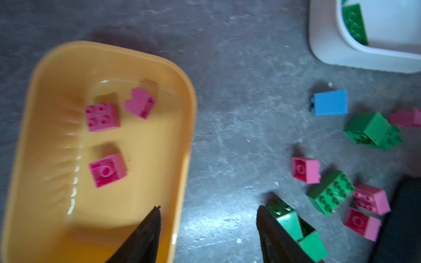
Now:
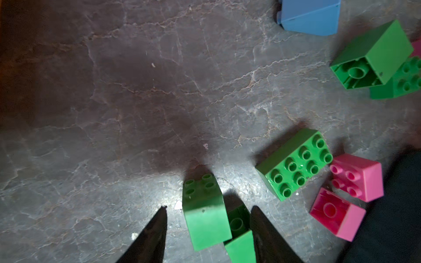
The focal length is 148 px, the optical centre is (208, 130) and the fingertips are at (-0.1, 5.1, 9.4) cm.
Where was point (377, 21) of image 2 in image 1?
[368, 104]
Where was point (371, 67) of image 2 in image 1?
[368, 136]
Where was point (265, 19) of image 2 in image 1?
[304, 110]
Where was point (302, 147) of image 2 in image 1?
[334, 181]
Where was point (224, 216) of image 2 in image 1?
[298, 224]
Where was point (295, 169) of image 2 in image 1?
[332, 195]
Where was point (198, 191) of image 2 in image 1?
[281, 210]
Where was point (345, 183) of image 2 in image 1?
[364, 203]
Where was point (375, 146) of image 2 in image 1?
[381, 177]
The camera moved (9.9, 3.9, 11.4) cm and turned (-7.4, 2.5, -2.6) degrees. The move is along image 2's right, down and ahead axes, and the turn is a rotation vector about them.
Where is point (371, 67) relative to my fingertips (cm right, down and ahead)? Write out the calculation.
Same point in image 1: (368, 136)
Lens distortion: small, but non-square pixels can throw off triangulation
Depth: about 12.1 cm
Right of the camera: about 13.4 cm
Down from the camera: about -4.9 cm
From the fingertips = (right, down, depth) - fingertips = (13.4, -4.9, 12.1) - (-0.1, 5.1, 9.4) = (13.5, -10.0, 2.7) cm
Between the fingers? no
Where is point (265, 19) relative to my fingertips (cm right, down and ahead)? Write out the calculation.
Same point in image 1: (304, 110)
Lens distortion: small
Corrected for the turn = (304, 110) rotated by (7.4, -2.5, 2.6) degrees = (298, 95)
Disparity in y = 95 - 19 = 76 px
Pixels from centre = 95 - 130 = -35 px
Depth = (focal length * move down - pixels from centre * move ahead) / disparity = (148 * 3.9 - (-35) * 11.4) / 76 = (577.2 - (-399)) / 76 = 976.2 / 76 = 12.8 cm
Right of the camera: about 4.9 cm
Down from the camera: about -9.0 cm
From the fingertips = (right, down, depth) - fingertips = (4.9, -9.0, 12.8) - (-0.1, 5.1, 9.4) = (5.0, -14.1, 3.4) cm
Between the fingers? no
